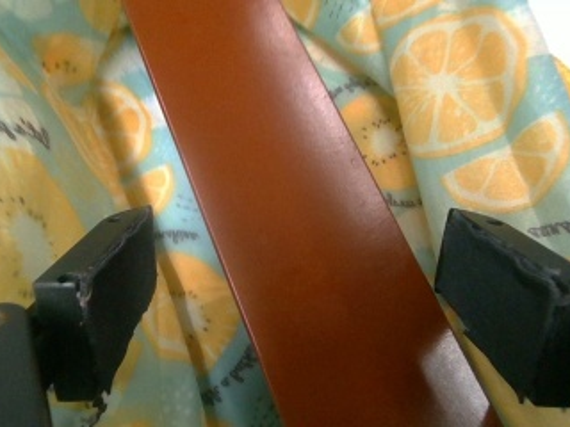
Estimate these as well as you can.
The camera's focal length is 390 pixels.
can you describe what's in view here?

a long, smooth, reddish-brown piece runs diagonally between two dark gripper fingers. under it is a rumpled light blue fabric printed with yellow and orange fruit slices.

What's the depth to the reddish-brown bar at pixel (300, 221)?

10.6cm

Find the depth of pixel (444, 381).

9.8cm

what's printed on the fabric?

it has yellow and orange fruit slices with bits of dark lettering on a light blue background.

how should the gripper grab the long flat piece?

pinch it across its long edges

Identify the one closer to the camera: pixel (198, 134) or pixel (423, 57).

pixel (198, 134)

From where the camera is, is pixel (145, 239) the more distant one compared to pixel (326, 121)? Yes or no?

no

